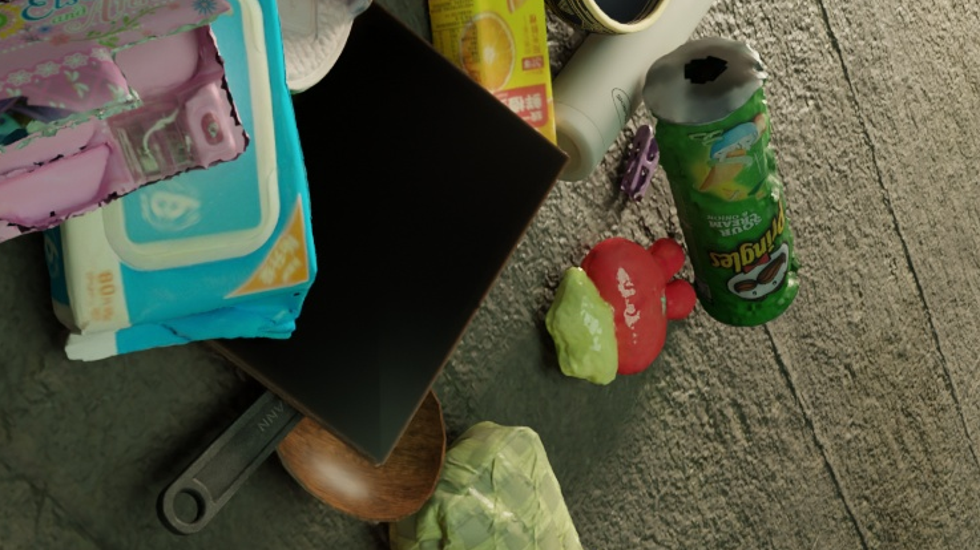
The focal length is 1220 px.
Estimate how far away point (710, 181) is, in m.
0.762
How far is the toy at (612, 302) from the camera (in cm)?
79.9
